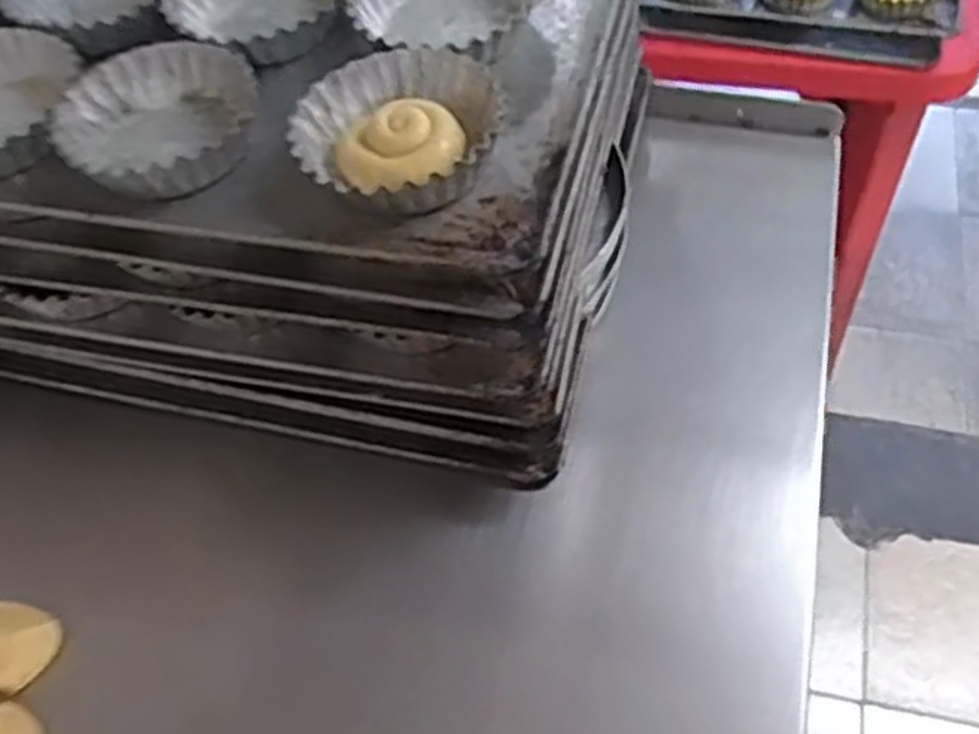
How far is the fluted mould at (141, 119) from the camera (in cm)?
47.4
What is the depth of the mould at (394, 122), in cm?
44.8
